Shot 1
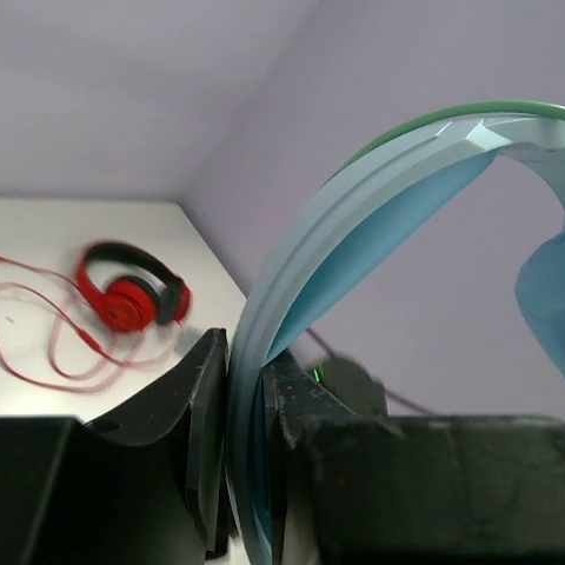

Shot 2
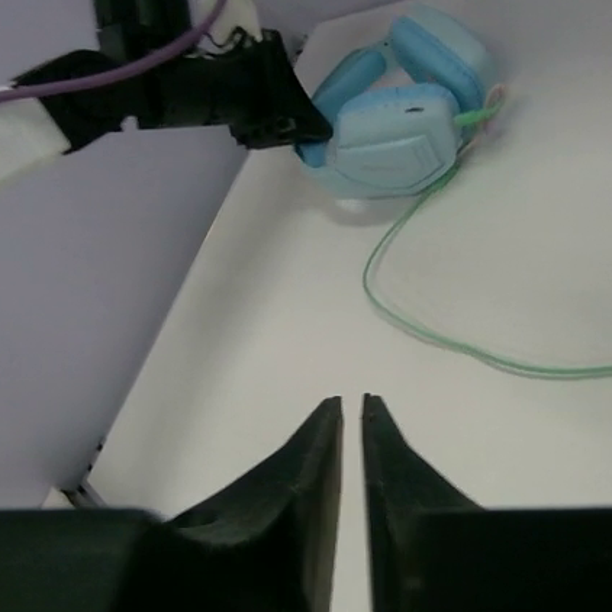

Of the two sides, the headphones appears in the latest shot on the right.
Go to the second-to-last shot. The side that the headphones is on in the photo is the left.
